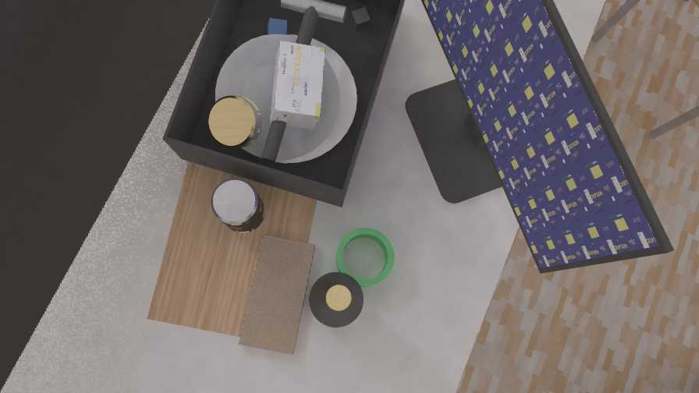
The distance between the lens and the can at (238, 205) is 85.3 centimeters.
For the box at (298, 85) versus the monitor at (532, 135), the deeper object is the box.
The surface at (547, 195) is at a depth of 76.6 centimeters.
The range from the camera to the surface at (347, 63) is 102.5 centimeters.
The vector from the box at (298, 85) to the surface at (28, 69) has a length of 53.3 centimeters.
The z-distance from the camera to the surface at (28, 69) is 100.5 centimeters.
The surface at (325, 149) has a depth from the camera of 96.8 centimeters.
